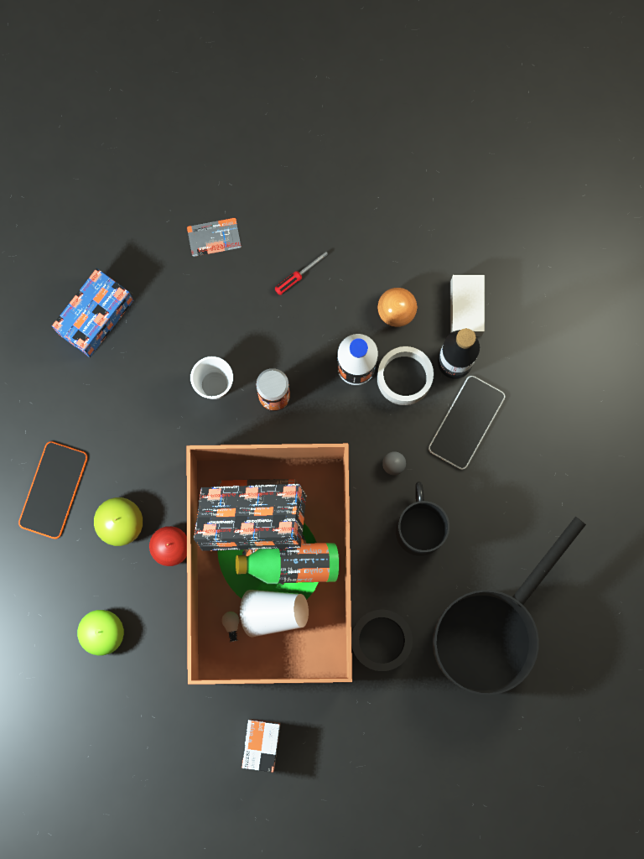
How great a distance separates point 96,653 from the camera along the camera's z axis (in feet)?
9.66

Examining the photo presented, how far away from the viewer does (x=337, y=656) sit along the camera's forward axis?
299.0 centimetres

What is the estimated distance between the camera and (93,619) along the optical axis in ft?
9.63

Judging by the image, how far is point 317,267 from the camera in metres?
3.08

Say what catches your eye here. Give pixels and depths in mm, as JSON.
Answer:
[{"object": "can", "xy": [272, 389], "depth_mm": 2916}, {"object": "pot", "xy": [494, 631], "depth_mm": 2995}]

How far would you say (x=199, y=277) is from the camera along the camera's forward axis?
307.6cm

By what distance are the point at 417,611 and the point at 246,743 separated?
362 millimetres

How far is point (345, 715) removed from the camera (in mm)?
2981

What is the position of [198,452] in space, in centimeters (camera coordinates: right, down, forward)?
(-20.2, 3.8, 291.6)

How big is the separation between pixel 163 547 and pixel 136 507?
82 millimetres

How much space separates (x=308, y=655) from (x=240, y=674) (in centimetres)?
11.8

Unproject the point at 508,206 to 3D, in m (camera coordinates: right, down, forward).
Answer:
(0.324, -0.387, 3.094)

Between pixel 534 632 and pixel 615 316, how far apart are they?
1.866ft

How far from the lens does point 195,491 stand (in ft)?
9.80

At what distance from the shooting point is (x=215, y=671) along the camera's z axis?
117.59 inches
